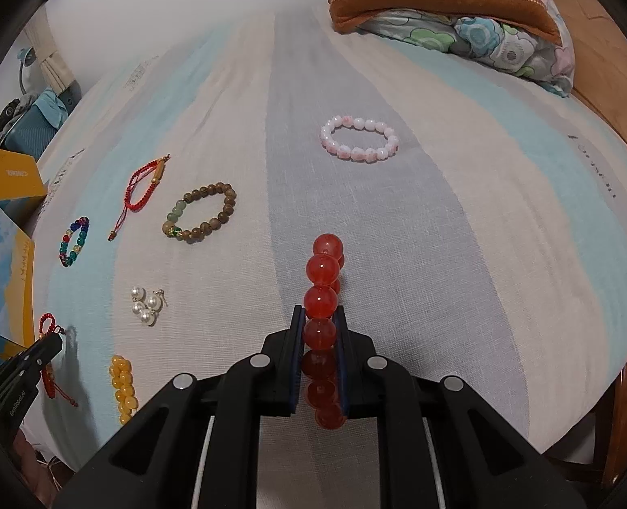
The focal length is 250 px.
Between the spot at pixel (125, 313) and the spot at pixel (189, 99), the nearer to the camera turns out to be the spot at pixel (125, 313).
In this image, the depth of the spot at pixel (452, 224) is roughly 6.5 in.
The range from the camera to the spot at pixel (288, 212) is 7.1 in.
